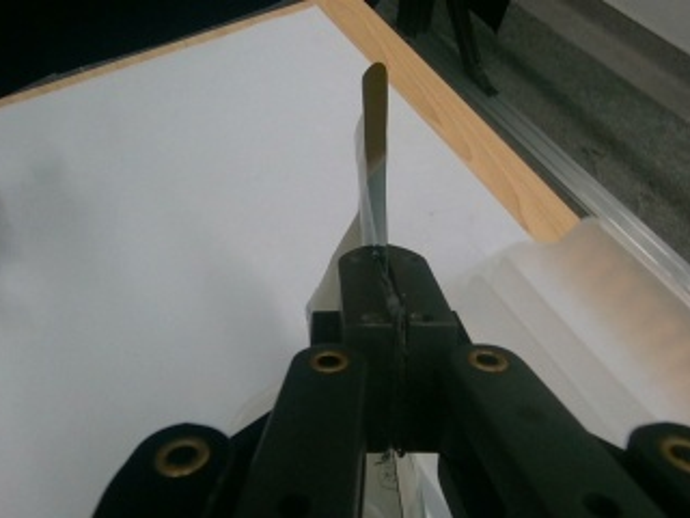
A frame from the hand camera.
- Of pixel <136, 137> and the point @ <639, 348>, which has the smaller depth? Reply in plain English.
- Should be the point @ <639, 348>.
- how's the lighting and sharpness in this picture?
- it's fairly dim and a bit soft or grainy.
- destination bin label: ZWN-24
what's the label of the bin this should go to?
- it should go to the bin labelled ZWN-24.
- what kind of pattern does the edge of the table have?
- light wood grain
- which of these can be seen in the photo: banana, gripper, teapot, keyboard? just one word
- gripper
